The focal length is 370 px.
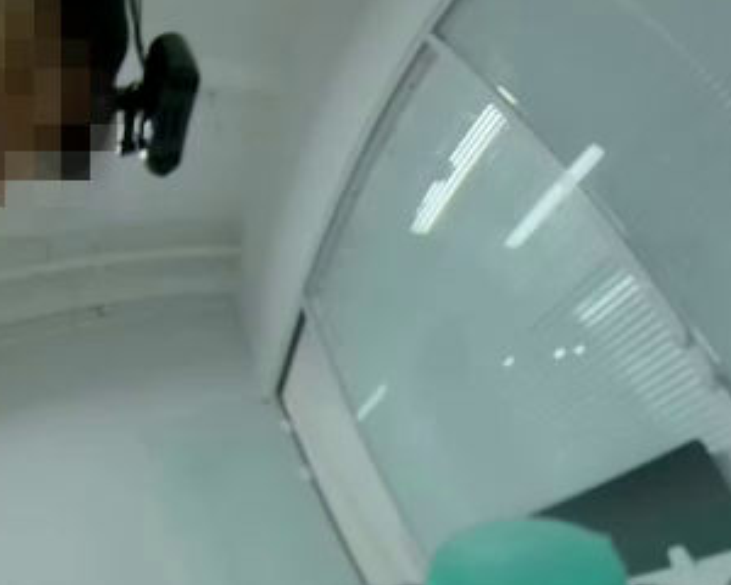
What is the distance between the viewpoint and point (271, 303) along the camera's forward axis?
242.5 centimetres

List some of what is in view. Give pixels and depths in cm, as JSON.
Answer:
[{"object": "lid", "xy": [525, 566], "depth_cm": 7.2}]

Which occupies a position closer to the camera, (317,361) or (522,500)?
(522,500)

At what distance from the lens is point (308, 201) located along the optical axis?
6.294 feet

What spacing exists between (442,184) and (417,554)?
4.498 ft

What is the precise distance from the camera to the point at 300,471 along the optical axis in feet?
7.557

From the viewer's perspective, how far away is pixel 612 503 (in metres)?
0.541

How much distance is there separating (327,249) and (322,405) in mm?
864

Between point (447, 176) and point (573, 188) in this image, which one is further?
point (447, 176)

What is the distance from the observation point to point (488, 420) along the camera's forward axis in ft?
3.038

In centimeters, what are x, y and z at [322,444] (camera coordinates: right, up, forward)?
(-29.4, -87.4, 215.4)

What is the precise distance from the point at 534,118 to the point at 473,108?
23.6 centimetres

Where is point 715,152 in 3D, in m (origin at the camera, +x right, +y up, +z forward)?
(0.564, 0.308, 0.472)

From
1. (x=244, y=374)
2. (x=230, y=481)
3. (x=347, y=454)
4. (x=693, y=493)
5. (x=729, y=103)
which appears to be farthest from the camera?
(x=244, y=374)

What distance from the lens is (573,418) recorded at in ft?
2.275

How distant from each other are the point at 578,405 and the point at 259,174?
250.3cm

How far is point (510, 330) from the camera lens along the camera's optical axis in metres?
0.873

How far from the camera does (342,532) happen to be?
6.687 ft
